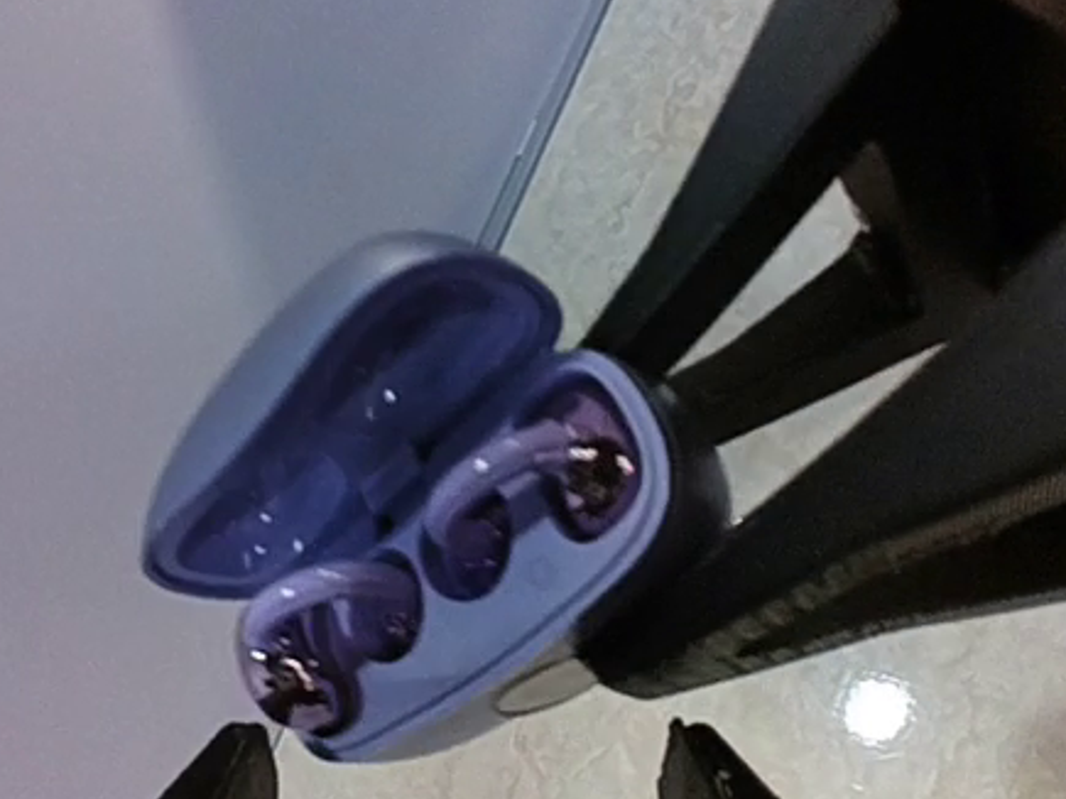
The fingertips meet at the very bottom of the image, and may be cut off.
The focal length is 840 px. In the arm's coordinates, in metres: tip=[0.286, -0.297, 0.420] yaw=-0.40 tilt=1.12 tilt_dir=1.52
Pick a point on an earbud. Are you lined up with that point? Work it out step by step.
Earbud: at (332, 618)
Where the gripper would land if lowered straight down: (466, 769)
Error right in the picture ≈ -0.006 m
Error up in the picture ≈ 0.016 m
Picture right, in the arm's axes = (cos(yaw), sin(yaw)) = (cos(-0.40), sin(-0.40)) = (0.921, -0.389)
Picture up, in the arm's axes = (-sin(yaw), cos(yaw)) = (0.389, 0.921)
Move = error right * picture right + error up * picture up = -0.006 * (0.921, -0.389) + 0.016 * (0.389, 0.921) = (0.001, 0.017) m
New position = tip + move = (0.286, -0.297) + (0.001, 0.017) = (0.287, -0.280) m
Length of the move = sqrt(0.001^2 + 0.017^2) = 0.017 m
Lined up (within 0.02 m)? 0.017 < 0.02, so yes
